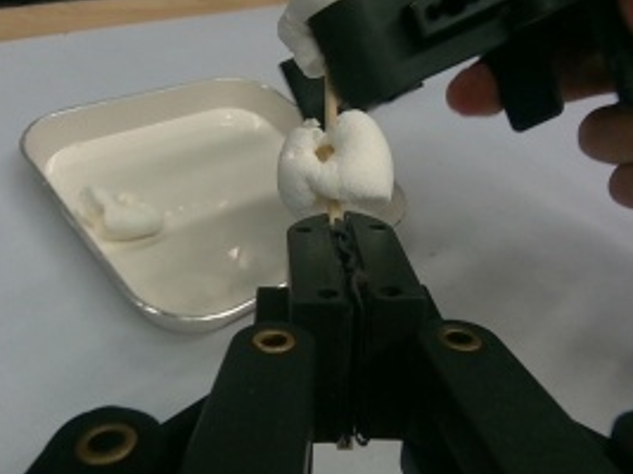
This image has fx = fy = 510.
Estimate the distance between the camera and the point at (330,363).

7.9 centimetres

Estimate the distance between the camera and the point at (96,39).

34.9 centimetres

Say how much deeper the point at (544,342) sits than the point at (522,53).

8.1 centimetres

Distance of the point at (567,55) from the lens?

16.3 centimetres

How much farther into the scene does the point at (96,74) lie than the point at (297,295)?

23.7 centimetres

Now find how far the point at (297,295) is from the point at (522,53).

12.3 centimetres

